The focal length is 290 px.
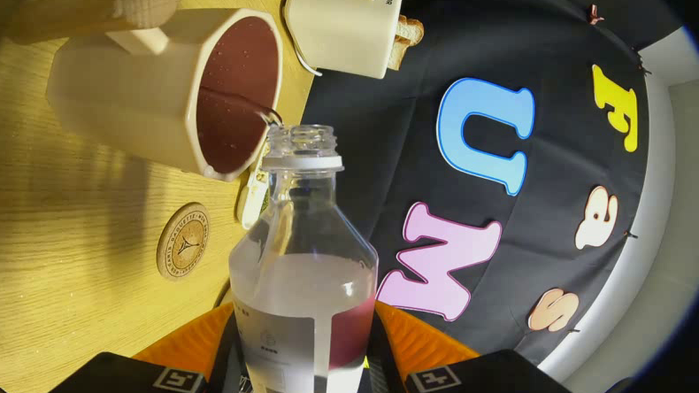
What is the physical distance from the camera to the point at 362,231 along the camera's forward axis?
73.0 cm

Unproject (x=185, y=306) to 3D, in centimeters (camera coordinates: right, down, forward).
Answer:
(-17.2, 14.1, 25.7)

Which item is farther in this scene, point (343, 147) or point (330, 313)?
point (343, 147)

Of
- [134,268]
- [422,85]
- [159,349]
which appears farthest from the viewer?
[422,85]

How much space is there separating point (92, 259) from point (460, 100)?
0.822 metres

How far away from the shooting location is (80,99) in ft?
0.218

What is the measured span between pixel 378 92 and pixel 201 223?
602 mm

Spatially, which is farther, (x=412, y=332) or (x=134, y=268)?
(x=134, y=268)

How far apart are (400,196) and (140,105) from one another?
0.687 meters

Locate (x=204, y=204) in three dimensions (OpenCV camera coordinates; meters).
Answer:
(-0.143, 0.011, 0.263)

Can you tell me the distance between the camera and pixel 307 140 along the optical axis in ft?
0.326

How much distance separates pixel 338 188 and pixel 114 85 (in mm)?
657

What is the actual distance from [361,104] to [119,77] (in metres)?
0.687

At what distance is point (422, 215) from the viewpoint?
2.401ft

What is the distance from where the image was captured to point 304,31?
1.151 ft

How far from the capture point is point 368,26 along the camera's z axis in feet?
1.047

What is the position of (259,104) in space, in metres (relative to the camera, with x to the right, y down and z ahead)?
(-0.044, -0.053, 0.133)

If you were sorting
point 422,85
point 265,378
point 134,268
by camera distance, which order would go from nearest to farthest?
point 265,378
point 134,268
point 422,85

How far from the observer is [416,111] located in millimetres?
709

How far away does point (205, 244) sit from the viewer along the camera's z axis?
272 mm

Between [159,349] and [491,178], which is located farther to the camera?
[491,178]

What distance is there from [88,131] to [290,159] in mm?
90

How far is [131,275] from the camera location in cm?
16.4
